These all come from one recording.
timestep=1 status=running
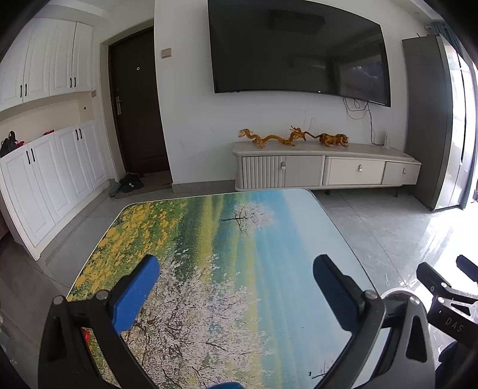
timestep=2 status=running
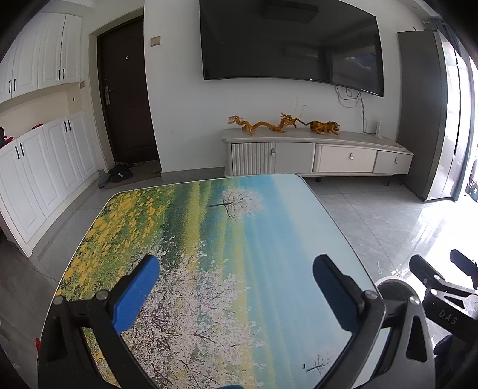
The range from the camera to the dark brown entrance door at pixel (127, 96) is 161.1 centimeters.
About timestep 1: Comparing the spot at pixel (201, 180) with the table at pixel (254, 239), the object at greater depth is the spot at pixel (201, 180).
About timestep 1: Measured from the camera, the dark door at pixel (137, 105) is 175.3 centimeters away.
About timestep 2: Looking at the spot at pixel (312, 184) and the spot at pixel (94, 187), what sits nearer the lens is the spot at pixel (312, 184).
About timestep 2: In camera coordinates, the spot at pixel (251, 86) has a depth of 114.7 centimeters.
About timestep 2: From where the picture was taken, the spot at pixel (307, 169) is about 124.5 centimeters away.
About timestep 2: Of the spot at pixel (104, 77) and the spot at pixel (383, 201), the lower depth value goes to the spot at pixel (383, 201).
